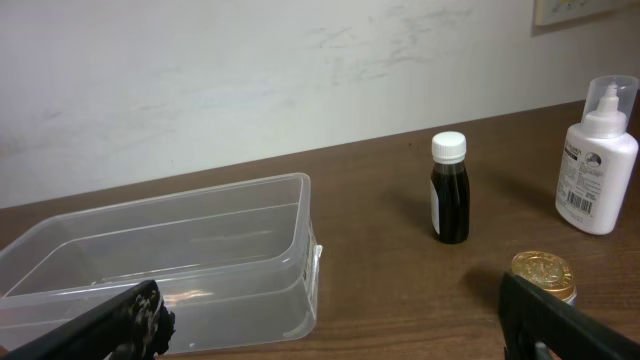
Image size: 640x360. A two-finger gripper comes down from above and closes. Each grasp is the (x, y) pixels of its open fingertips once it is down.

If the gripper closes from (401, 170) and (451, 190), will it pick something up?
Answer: No

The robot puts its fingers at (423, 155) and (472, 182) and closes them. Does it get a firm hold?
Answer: Yes

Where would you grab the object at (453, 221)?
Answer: [[421, 169], [478, 167]]

